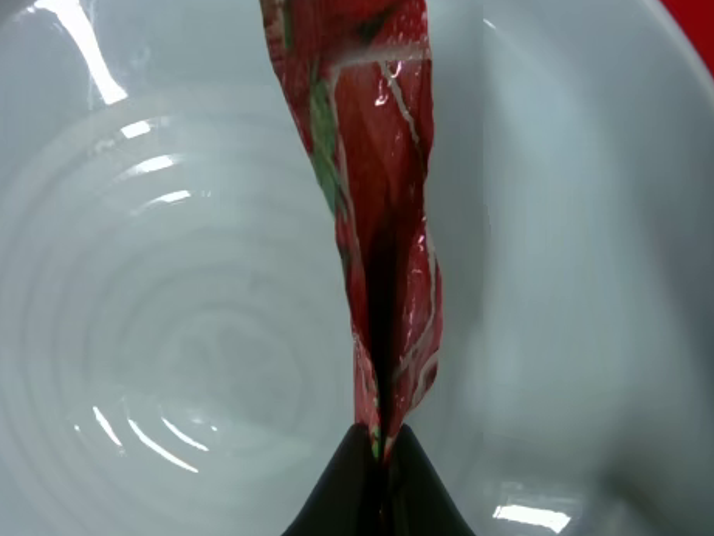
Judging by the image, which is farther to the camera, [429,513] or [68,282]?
[68,282]

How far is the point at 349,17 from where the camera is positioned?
7.9cm

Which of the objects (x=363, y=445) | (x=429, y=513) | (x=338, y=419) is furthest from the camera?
(x=338, y=419)

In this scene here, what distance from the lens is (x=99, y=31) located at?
0.093m

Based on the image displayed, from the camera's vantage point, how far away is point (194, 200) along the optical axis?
9.7 centimetres

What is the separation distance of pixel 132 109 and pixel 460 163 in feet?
0.202

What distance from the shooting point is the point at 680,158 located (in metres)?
0.084

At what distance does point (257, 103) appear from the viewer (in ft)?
0.301

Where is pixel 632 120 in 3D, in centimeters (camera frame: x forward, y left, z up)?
(8.4, -4.8, 2.5)

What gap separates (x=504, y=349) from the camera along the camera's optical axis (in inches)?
3.76

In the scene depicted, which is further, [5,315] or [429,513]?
[5,315]

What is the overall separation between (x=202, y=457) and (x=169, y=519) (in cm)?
1.8

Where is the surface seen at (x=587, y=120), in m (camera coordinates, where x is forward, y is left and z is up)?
(0.085, -0.040, 0.026)

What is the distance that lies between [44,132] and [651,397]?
12.7 cm

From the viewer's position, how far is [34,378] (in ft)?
0.356

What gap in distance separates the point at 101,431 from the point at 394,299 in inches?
2.84

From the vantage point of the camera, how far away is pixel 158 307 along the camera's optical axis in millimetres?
102

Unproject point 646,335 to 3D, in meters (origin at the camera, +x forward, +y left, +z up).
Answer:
(0.091, -0.054, -0.013)

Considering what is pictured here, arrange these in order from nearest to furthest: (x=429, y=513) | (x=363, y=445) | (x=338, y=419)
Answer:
(x=429, y=513)
(x=363, y=445)
(x=338, y=419)

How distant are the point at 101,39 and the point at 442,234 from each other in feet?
0.236

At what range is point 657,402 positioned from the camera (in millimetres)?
93

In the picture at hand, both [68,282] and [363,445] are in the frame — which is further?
[68,282]

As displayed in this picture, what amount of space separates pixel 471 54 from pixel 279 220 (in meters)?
0.046
